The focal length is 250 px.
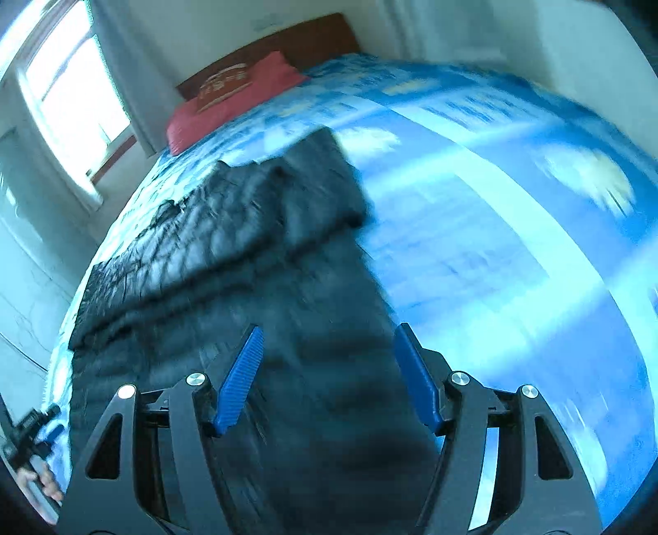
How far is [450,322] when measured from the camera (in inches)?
5.44

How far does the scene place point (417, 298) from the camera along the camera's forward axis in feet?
0.511

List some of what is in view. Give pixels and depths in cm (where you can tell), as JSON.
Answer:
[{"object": "blue patterned bedsheet", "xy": [473, 226], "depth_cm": 17.1}, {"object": "wooden headboard", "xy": [288, 41]}, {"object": "red pillow", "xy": [230, 107], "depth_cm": 95.0}]

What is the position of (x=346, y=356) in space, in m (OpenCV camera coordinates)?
(0.009, 0.053, 0.147)

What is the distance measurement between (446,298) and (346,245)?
8.7 cm

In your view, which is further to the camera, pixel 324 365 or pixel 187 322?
pixel 187 322

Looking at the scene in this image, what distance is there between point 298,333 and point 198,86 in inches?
64.74

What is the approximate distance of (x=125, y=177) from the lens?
1347 mm

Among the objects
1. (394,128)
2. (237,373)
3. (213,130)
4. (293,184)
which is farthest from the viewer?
(213,130)

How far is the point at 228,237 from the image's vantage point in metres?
0.243

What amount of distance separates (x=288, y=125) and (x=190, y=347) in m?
0.494

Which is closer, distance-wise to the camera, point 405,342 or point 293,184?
point 405,342

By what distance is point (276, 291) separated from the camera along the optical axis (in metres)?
0.195

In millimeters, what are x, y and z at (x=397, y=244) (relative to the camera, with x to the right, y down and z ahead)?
(50, -17, 189)

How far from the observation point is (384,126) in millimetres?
331

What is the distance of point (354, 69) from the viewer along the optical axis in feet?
2.652

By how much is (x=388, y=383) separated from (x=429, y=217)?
13.1 cm

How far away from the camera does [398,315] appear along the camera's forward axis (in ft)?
0.507
